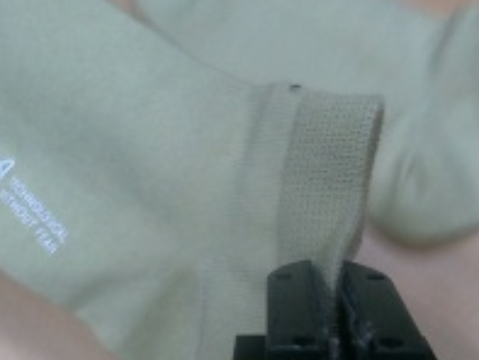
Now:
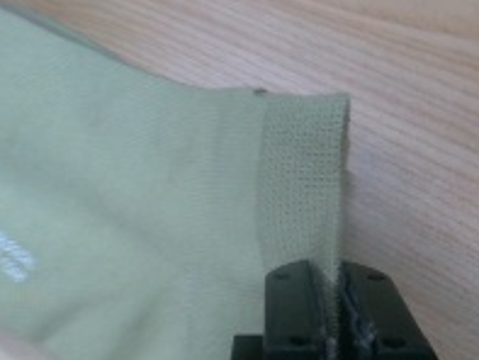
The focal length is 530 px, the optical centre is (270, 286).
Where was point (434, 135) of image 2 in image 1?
out of view
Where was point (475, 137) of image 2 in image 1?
out of view
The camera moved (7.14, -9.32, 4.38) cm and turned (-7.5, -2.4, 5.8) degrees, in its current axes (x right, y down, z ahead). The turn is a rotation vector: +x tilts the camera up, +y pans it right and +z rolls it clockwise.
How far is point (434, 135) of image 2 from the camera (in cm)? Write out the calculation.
In image 1: out of view, so can't triangulate
Depth ≈ 14.4 cm
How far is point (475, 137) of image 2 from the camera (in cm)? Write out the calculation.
In image 1: out of view, so can't triangulate
Depth ≈ 14.2 cm
